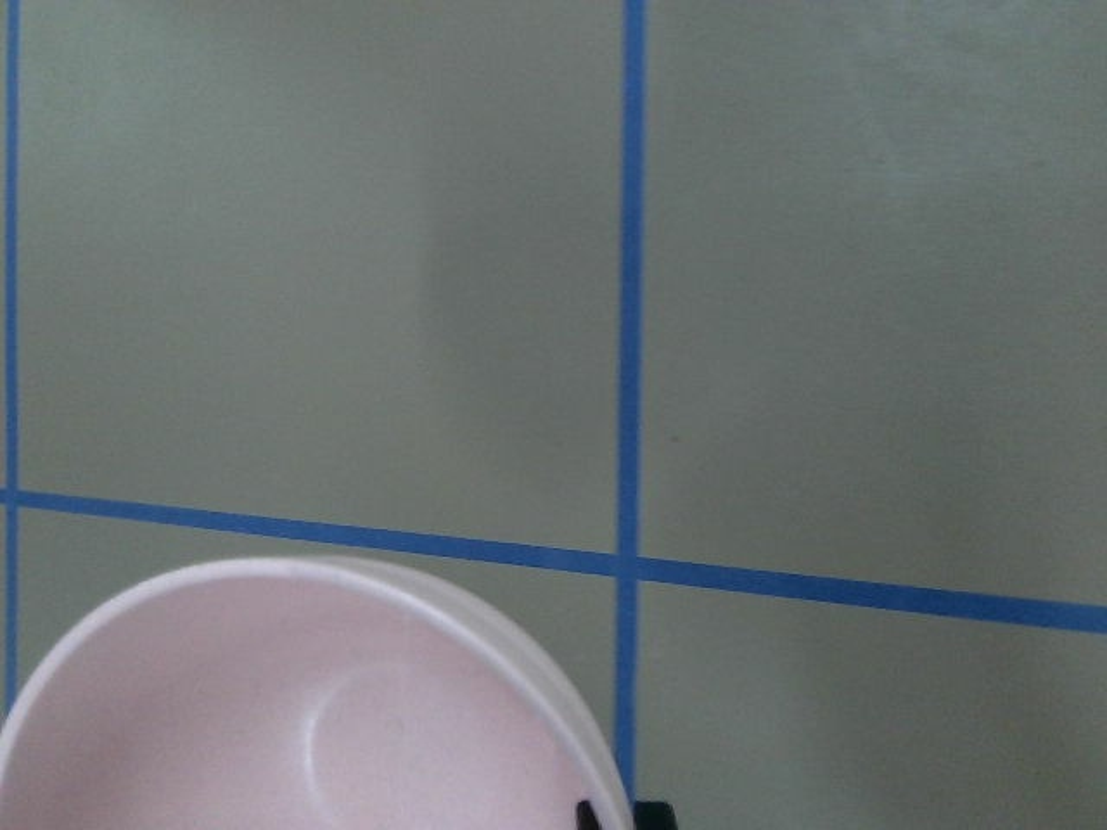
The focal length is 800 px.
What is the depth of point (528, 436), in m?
0.37
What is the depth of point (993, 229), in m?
0.30
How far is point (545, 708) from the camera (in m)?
0.16
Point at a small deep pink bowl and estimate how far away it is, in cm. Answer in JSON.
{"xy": [239, 692], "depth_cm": 19.3}
